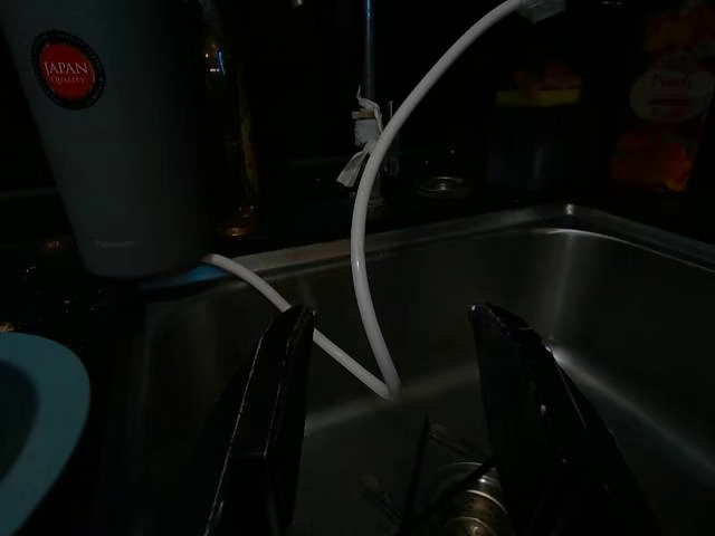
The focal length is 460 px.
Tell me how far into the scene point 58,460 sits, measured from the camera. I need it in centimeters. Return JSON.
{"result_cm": 19.3}
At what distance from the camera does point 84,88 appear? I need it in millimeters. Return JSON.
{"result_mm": 301}
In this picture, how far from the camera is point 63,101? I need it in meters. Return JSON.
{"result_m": 0.304}
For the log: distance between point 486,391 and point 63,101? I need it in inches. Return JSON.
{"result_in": 13.0}
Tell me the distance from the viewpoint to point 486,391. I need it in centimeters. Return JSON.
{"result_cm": 10.0}
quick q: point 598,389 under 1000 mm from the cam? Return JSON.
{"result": true}
